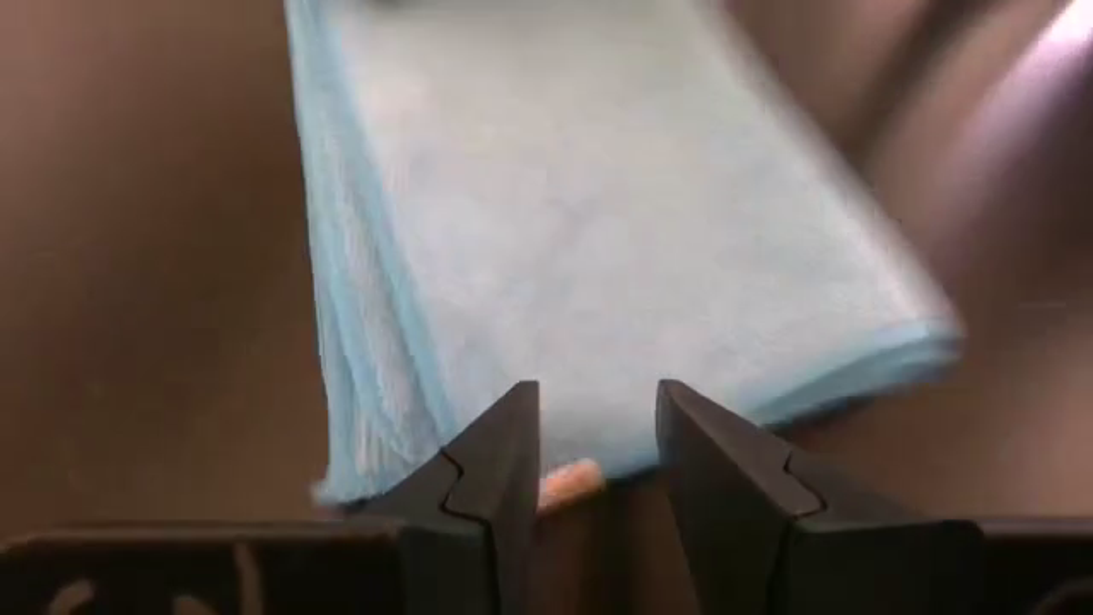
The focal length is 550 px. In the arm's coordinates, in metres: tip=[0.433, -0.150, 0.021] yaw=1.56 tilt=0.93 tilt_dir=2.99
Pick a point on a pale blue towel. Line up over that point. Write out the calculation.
Pale blue towel: pixel (598, 231)
Where the gripper would land: (582, 437)
Offset right in the picture ~ 0.005 m
Offset up in the picture ~ 0.056 m
Picture right, in the arm's axes = (cos(yaw), sin(yaw)) = (cos(1.56), sin(1.56)) = (0.011, 1.000)
Picture up, in the arm's axes = (-sin(yaw), cos(yaw)) = (-1.000, 0.011)
Move = offset right * picture right + offset up * picture up = 0.005 * (0.011, 1.000) + 0.056 * (-1.000, 0.011) = (-0.056, 0.006) m
Target = tip + move = (0.433, -0.150) + (-0.056, 0.006) = (0.377, -0.144) m
Length of the move = sqrt((-0.056)**2 + 0.006**2) = 0.056 m
Lined up before moving (within 0.02 m)? 0.056 >= 0.02, so no
